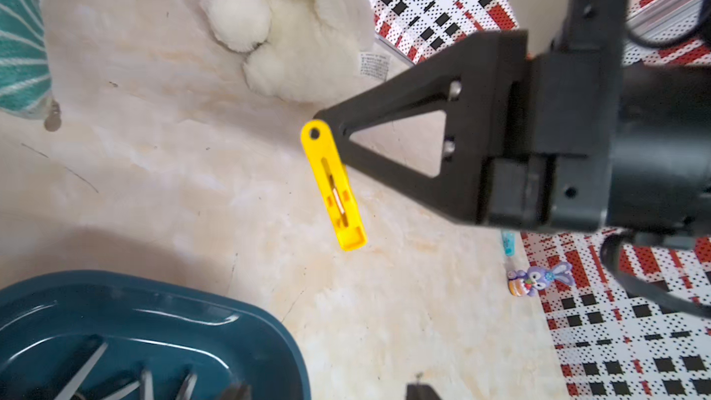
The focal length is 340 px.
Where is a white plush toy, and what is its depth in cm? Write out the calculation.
Position in the image: (298, 18)
Edge pixels: (204, 12), (373, 12)
Apparent size = 373 - 204 = 169 px
Actual size ≈ 14.7 cm
Depth = focal length * actual size / apparent size = 340 * 14.7 / 169 = 29.6 cm
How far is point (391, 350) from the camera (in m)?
0.335
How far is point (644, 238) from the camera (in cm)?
11.5
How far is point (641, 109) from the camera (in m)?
0.100
